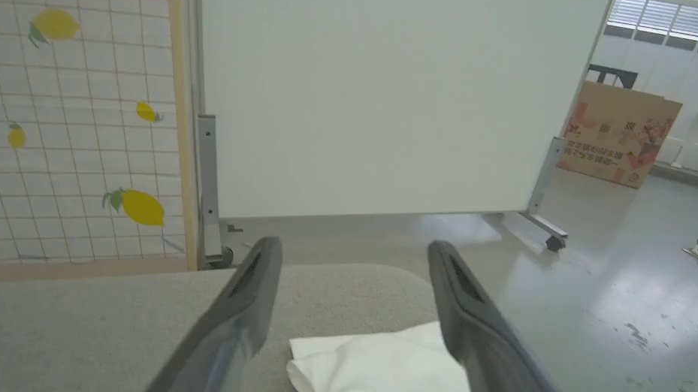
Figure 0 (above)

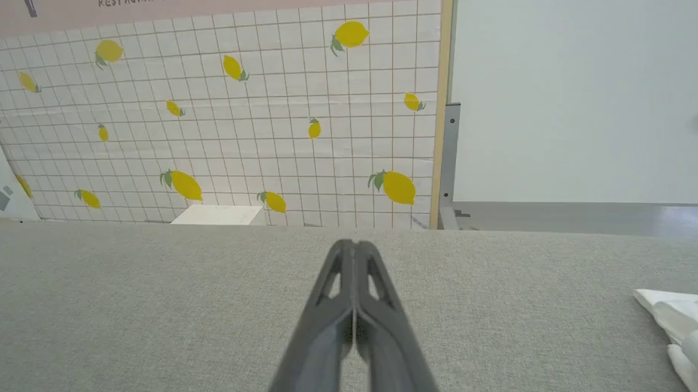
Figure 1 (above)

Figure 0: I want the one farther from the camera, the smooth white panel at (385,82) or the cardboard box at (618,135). The cardboard box.
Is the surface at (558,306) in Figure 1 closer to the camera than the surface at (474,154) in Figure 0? Yes.
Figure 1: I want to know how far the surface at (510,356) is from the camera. About 0.26 m.
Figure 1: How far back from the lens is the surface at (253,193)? About 1.02 m.
